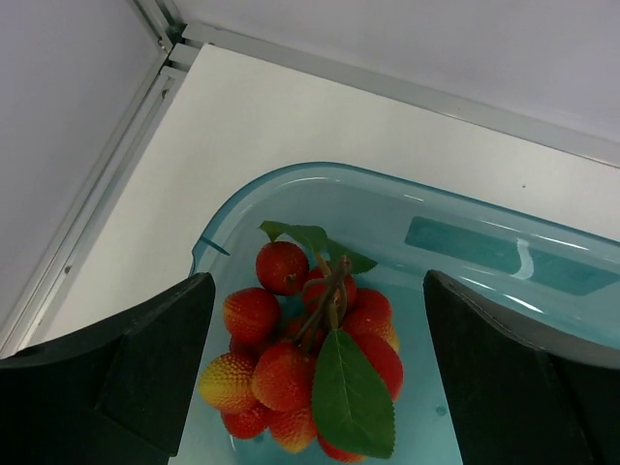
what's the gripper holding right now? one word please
nothing
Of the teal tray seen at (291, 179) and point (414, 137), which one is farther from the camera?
point (414, 137)
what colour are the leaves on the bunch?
dark green
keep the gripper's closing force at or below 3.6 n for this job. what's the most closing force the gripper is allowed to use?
the closing force limit is 3.6 n.
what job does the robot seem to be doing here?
it looks like it's picking up or placing a bunch of fake fruit in a container.
